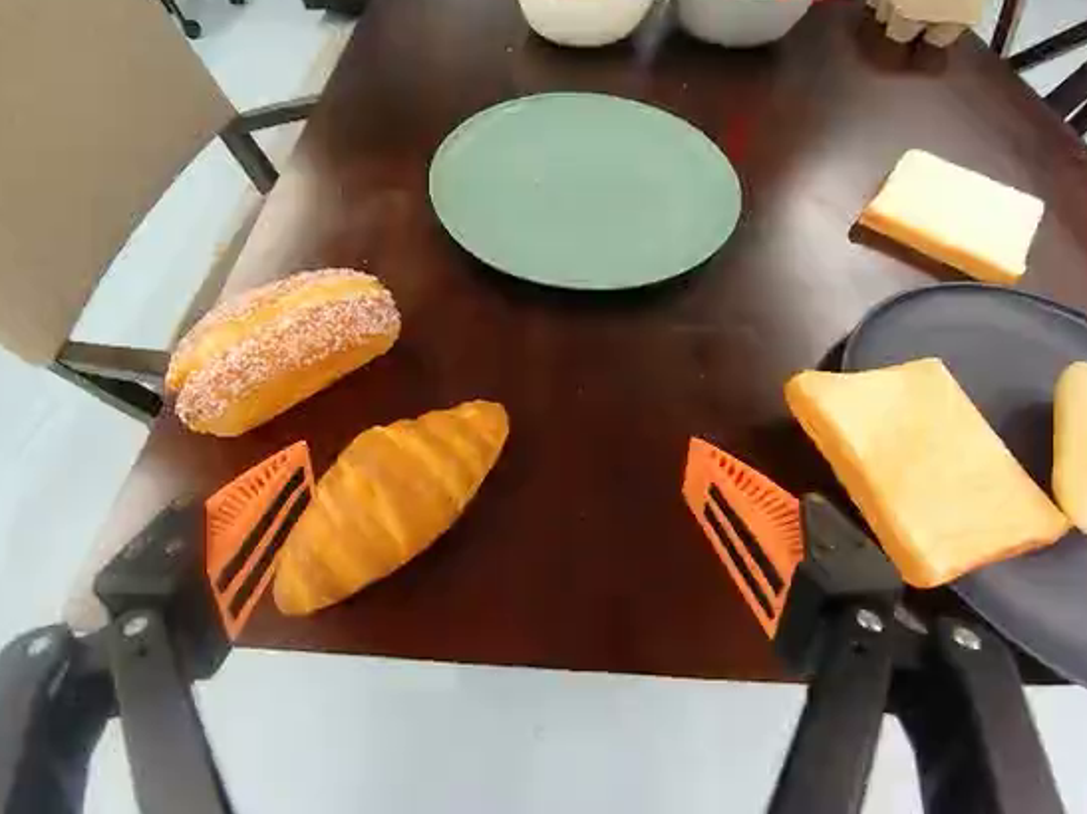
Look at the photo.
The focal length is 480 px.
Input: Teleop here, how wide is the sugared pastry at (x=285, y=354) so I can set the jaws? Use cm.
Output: 6.9 cm
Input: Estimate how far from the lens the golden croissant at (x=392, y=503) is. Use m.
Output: 0.220 m
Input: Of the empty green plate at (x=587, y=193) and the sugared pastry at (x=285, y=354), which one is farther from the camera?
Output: the empty green plate
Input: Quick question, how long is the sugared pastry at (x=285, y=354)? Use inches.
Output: 5.1 in
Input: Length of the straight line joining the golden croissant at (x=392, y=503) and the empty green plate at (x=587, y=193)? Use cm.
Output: 29.4 cm
